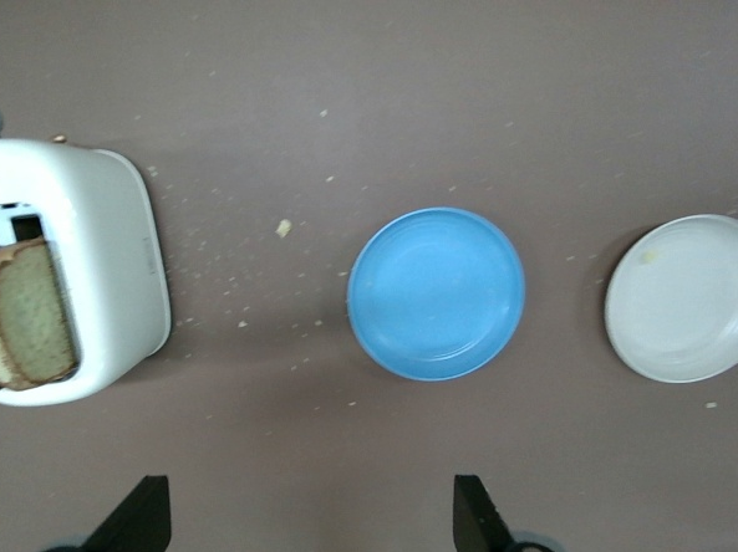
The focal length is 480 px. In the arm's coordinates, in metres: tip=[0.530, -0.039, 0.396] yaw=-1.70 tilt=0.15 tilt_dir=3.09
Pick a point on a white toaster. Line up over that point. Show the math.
White toaster: pixel (9, 189)
Going straight down, the gripper lands at: (330, 277)
Gap right in the image ≈ -0.246 m
Gap up in the image ≈ 0.104 m
Image right, in the arm's axes = (cos(yaw), sin(yaw)) = (cos(-1.70), sin(-1.70)) = (-0.129, -0.992)
Image up, in the arm's axes = (-sin(yaw), cos(yaw)) = (0.992, -0.129)
Move = gap right · image right + gap up · image up = -0.246 · (-0.129, -0.992) + 0.104 · (0.992, -0.129) = (0.135, 0.231) m
New position = tip + move = (0.530, -0.039) + (0.135, 0.231) = (0.665, 0.192) m
Length of the move = √(0.135² + 0.231²) = 0.268 m
Lined up before the move (within 0.02 m)? 0.268 ≥ 0.02, so no
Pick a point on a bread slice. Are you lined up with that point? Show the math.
Bread slice: pixel (23, 336)
Going straight down, the gripper lands at: (330, 277)
Gap right in the image ≈ -0.223 m
Gap up in the image ≈ -0.001 m
Image right, in the arm's axes = (cos(yaw), sin(yaw)) = (cos(-1.70), sin(-1.70)) = (-0.129, -0.992)
Image up, in the arm's axes = (-sin(yaw), cos(yaw)) = (0.992, -0.129)
Move = gap right · image right + gap up · image up = -0.223 · (-0.129, -0.992) + (-0.001) · (0.992, -0.129) = (0.028, 0.221) m
New position = tip + move = (0.530, -0.039) + (0.028, 0.221) = (0.558, 0.182) m
Length of the move = √(0.028² + 0.221²) = 0.223 m
Lined up (within 0.02 m)? 0.223 ≥ 0.02, so no
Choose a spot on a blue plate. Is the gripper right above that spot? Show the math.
Blue plate: pixel (437, 282)
Going straight down, the gripper lands at: (330, 277)
Gap right in the image ≈ 0.122 m
Gap up in the image ≈ -0.008 m
Image right, in the arm's axes = (cos(yaw), sin(yaw)) = (cos(-1.70), sin(-1.70)) = (-0.129, -0.992)
Image up, in the arm's axes = (-sin(yaw), cos(yaw)) = (0.992, -0.129)
Move = gap right · image right + gap up · image up = 0.122 · (-0.129, -0.992) + (-0.008) · (0.992, -0.129) = (-0.024, -0.120) m
New position = tip + move = (0.530, -0.039) + (-0.024, -0.120) = (0.506, -0.159) m
Length of the move = √((-0.024)² + (-0.120)²) = 0.122 m
Lined up (within 0.02 m)? 0.122 ≥ 0.02, so no
